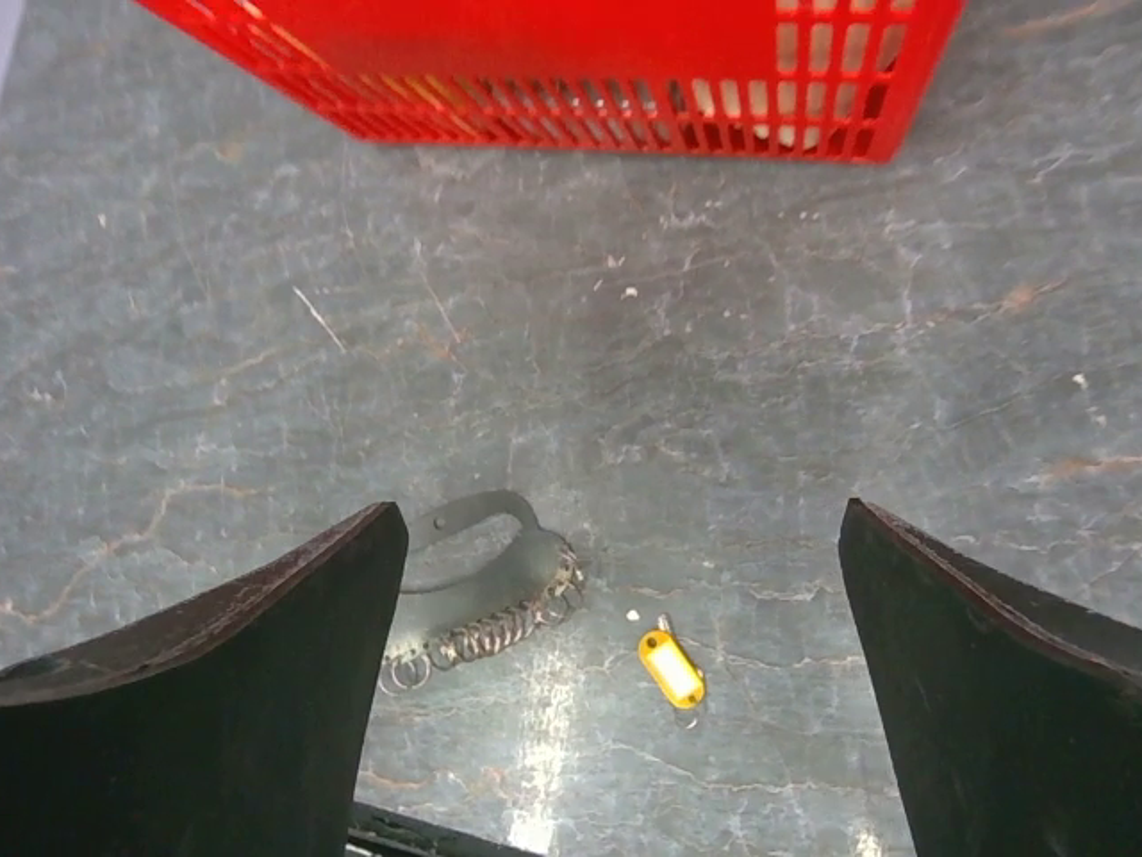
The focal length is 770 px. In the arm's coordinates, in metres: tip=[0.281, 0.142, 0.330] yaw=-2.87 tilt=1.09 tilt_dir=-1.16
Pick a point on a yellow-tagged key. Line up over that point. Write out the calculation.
Yellow-tagged key: pixel (678, 677)
Where the gripper would land: (762, 558)
Gap right in the picture ≈ -0.051 m
Gap up in the picture ≈ -0.069 m
Picture right, in the arm's axes = (cos(yaw), sin(yaw)) = (cos(-2.87), sin(-2.87)) = (-0.963, -0.268)
Picture up, in the arm's axes = (-sin(yaw), cos(yaw)) = (0.268, -0.963)
Move = gap right × picture right + gap up × picture up = -0.051 × (-0.963, -0.268) + (-0.069) × (0.268, -0.963) = (0.031, 0.080) m
Goal = tip + move = (0.281, 0.142) + (0.031, 0.080) = (0.312, 0.222) m
Length of the move = √(0.031² + 0.080²) = 0.086 m
Lined up before the move (within 0.02 m)? 0.086 ≥ 0.02, so no
